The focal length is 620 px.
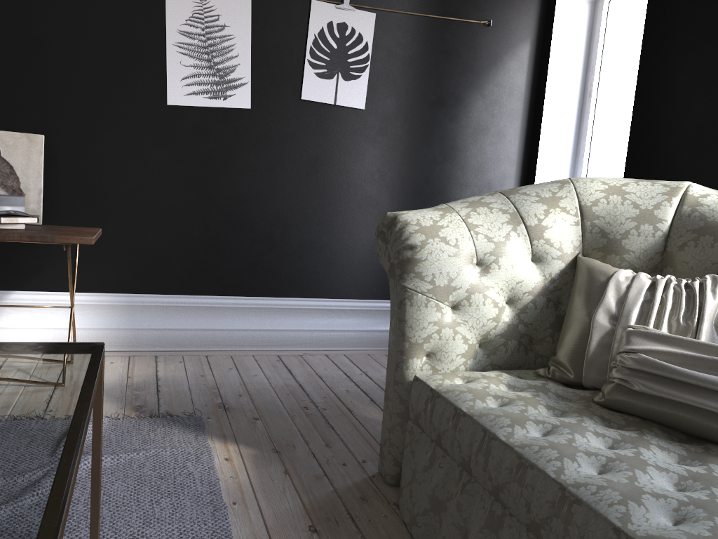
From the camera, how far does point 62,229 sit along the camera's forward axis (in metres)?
2.95

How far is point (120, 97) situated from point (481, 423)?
276 cm

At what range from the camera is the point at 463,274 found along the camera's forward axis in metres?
2.12

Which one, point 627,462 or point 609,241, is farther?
point 609,241

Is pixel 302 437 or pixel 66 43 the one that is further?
pixel 66 43

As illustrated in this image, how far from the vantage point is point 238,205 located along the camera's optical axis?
3685 millimetres

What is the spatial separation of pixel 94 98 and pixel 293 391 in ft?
6.25

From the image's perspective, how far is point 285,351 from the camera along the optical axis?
3.86 meters

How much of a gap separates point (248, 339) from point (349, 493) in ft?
6.09

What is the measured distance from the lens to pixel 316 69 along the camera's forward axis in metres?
3.69

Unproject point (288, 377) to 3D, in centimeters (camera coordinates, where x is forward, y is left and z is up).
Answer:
(331, 38, -51)

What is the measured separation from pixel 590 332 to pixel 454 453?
1.94ft

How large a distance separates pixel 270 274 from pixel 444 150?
139 cm

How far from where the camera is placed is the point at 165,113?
348cm

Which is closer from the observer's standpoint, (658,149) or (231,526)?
(231,526)

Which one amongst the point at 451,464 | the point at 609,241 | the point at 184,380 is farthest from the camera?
the point at 184,380

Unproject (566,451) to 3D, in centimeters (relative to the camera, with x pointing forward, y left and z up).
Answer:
(143, -48, -39)

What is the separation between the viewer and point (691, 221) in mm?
2111

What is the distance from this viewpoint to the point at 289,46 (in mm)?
3637

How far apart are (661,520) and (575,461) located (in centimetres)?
24

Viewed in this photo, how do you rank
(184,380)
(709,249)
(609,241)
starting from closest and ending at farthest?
(709,249)
(609,241)
(184,380)

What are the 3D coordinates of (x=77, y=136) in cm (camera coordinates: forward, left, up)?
(335, 152, 78)

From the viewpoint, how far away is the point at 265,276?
3.80 meters
